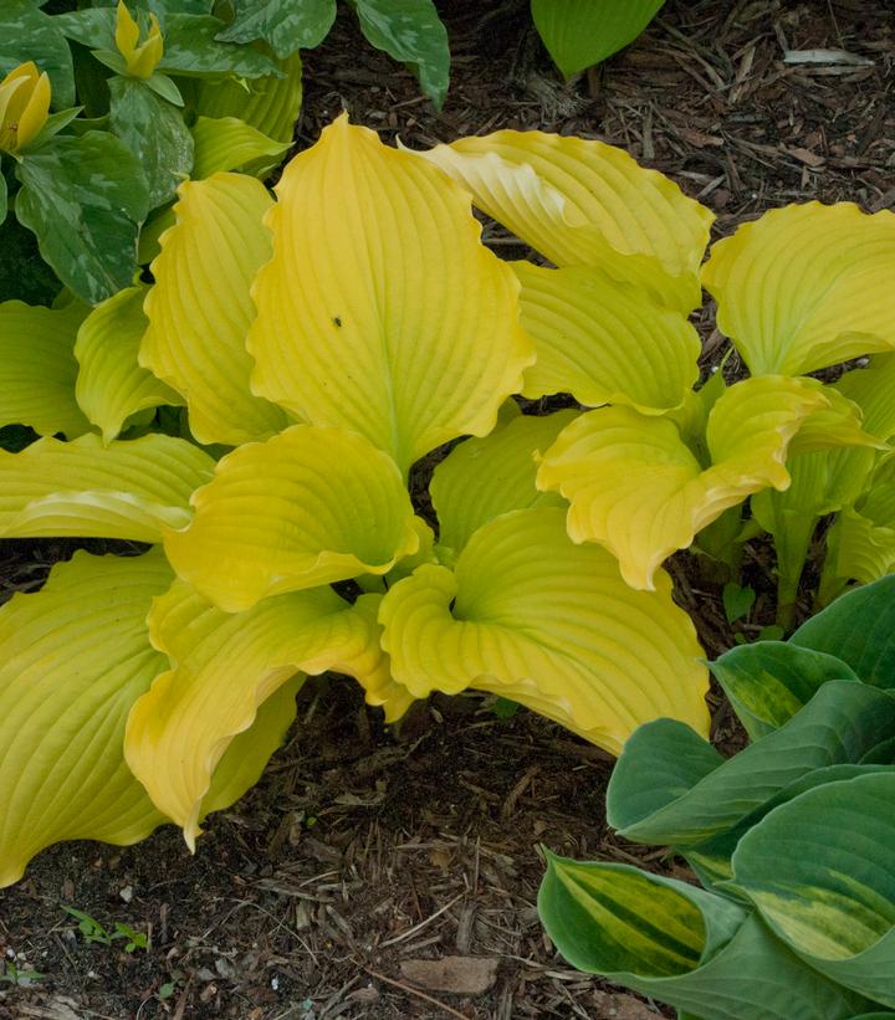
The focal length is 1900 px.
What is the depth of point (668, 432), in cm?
121.9
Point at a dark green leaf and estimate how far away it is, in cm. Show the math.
Position in the image: (85, 210)
Opposite edges: (70, 138), (103, 300)
Size in pixels = √((103 − 70)² + (300 − 138)²) = 165 px
True size ≈ 11.1 cm
Distance from the camera = focal length × true size / size in pixels = 1900 × 11.1 / 165 = 127.8 cm
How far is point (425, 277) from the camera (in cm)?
123.2
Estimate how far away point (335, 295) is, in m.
1.222
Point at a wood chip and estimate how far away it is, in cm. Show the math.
Position in the image: (453, 974)
Opposite edges: (402, 973), (496, 975)
Size in pixels = √((496 − 402)² + (975 − 973)²) = 94 px
True size ≈ 6.0 cm
Distance from the camera = focal length × true size / size in pixels = 1900 × 6.0 / 94 = 121.3 cm
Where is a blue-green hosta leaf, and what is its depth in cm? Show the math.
Position in the image: (680, 947)
Opposite edges: (541, 890), (852, 1014)
Size in pixels = √((852 − 541)² + (1014 − 890)²) = 335 px
True size ≈ 17.0 cm
Distance from the camera = focal length × true size / size in pixels = 1900 × 17.0 / 335 = 96.4 cm
